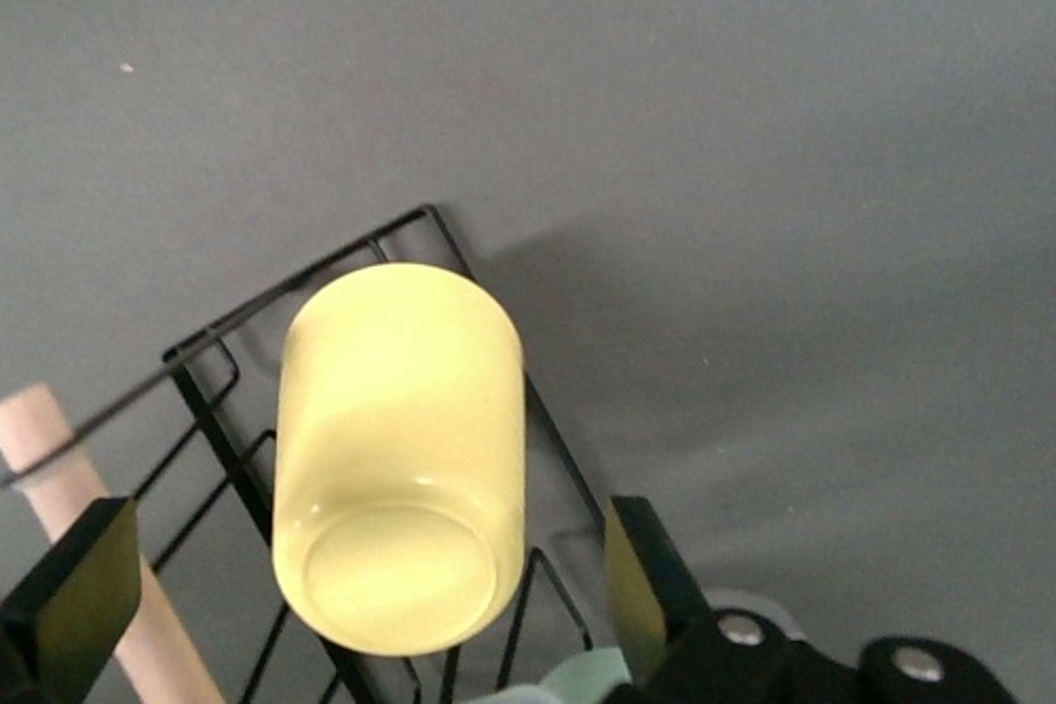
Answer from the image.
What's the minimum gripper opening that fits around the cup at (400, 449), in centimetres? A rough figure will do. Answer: The cup at (400, 449): about 6cm.
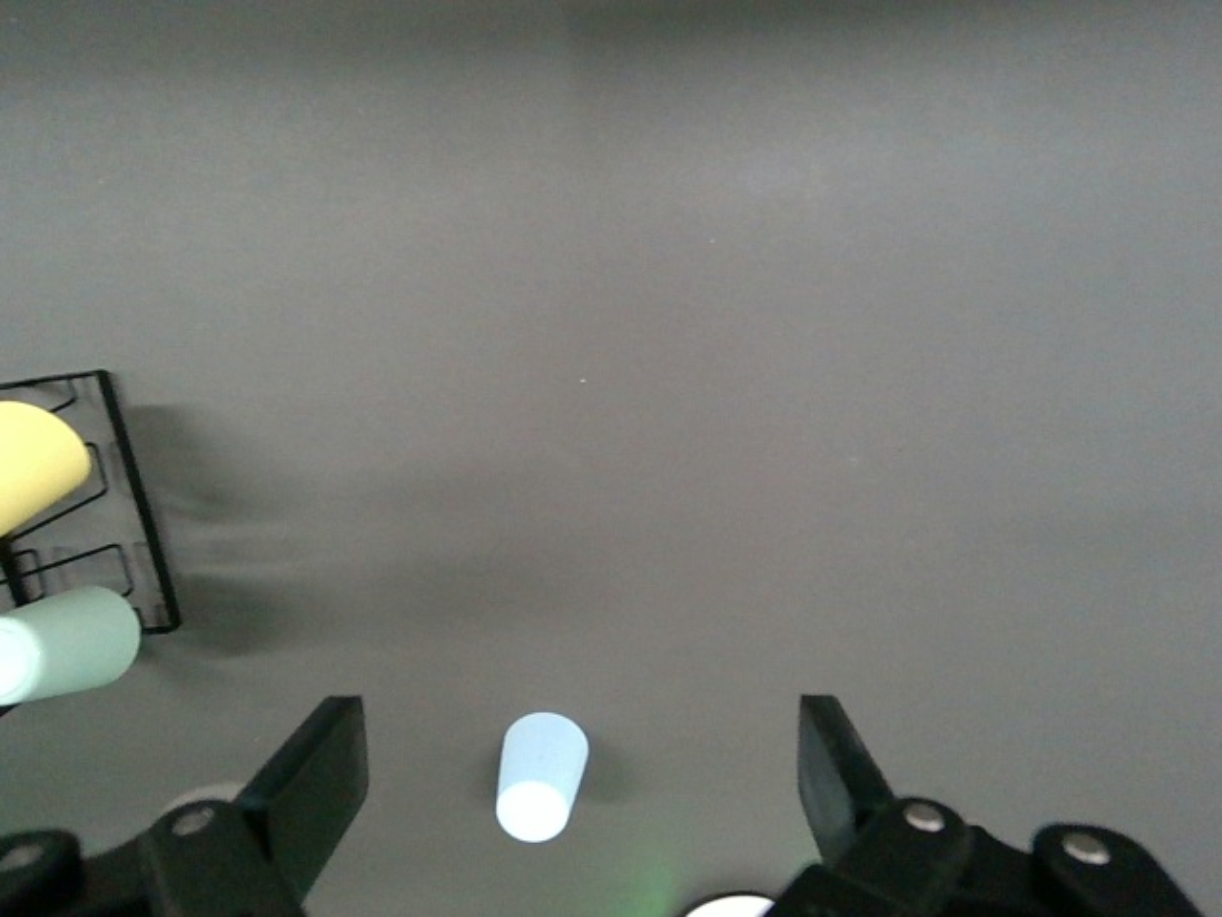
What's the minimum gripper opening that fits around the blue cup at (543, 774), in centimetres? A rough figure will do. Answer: The blue cup at (543, 774): about 7cm.
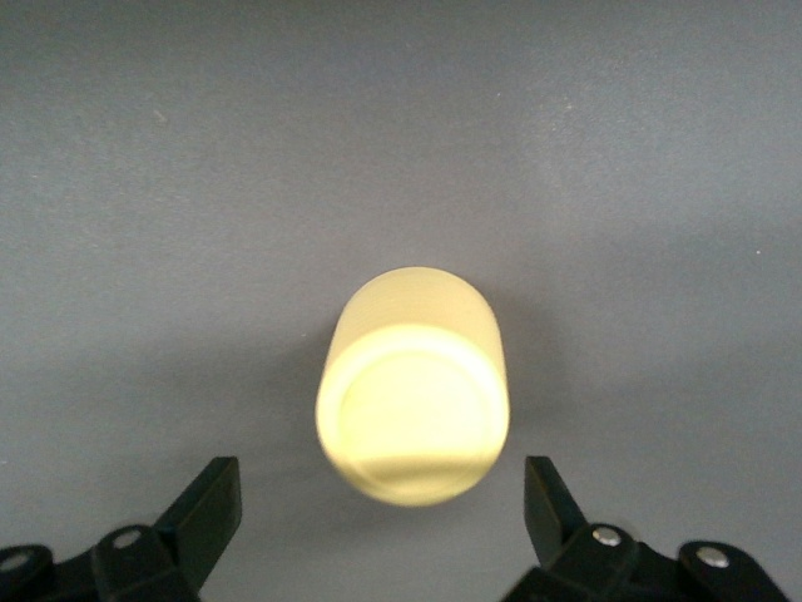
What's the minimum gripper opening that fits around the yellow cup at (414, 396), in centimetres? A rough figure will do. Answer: The yellow cup at (414, 396): about 6cm.
